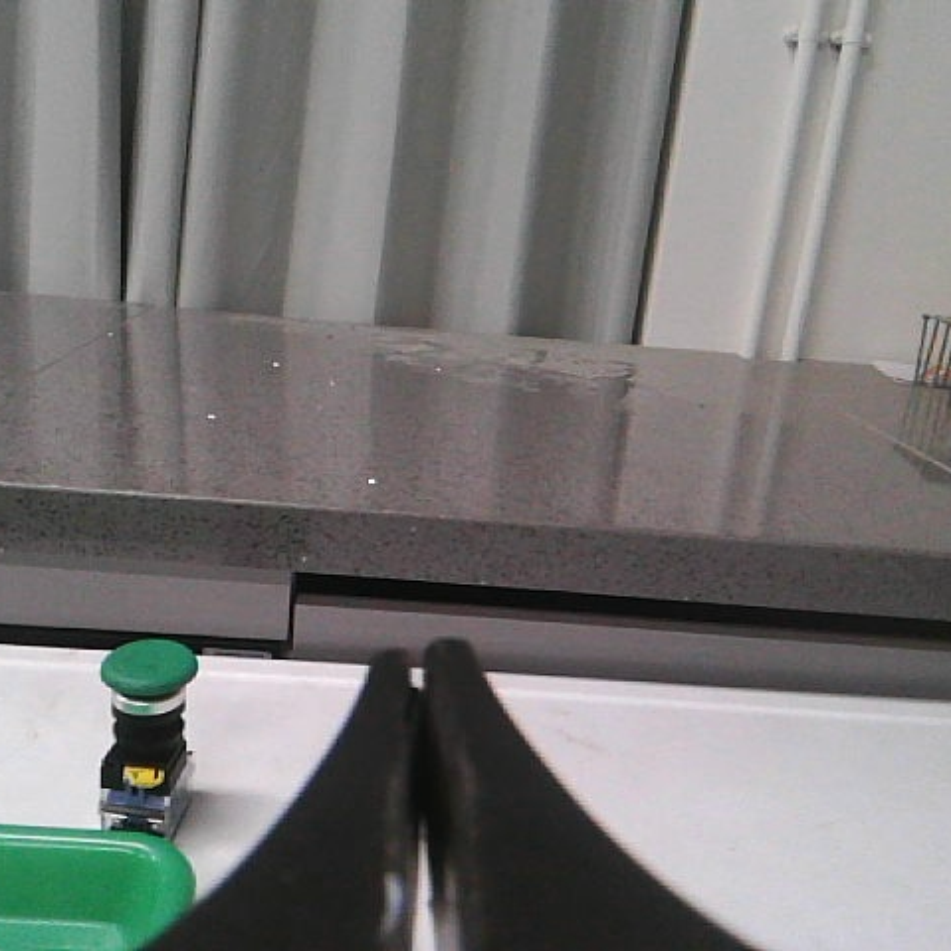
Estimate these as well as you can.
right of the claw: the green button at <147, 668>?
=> No.
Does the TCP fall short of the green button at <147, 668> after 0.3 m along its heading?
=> No.
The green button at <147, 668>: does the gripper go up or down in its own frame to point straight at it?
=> Down.
